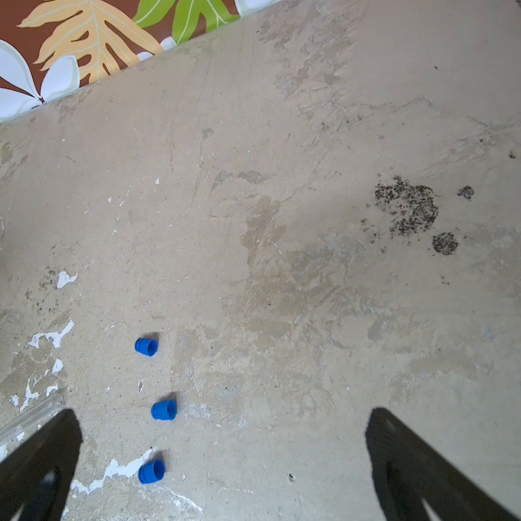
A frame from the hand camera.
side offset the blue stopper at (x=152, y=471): 6 centimeters left
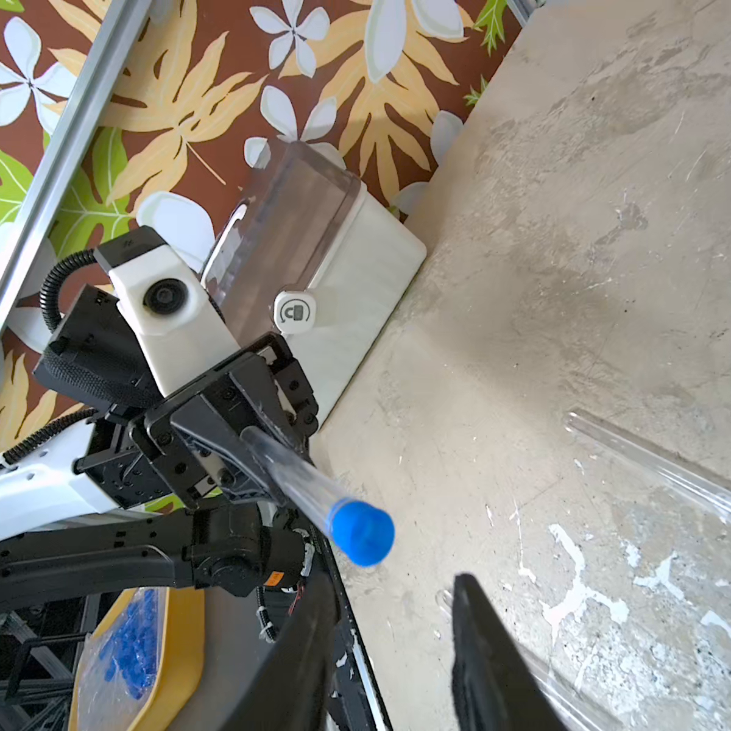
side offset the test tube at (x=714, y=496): 20 centimeters right
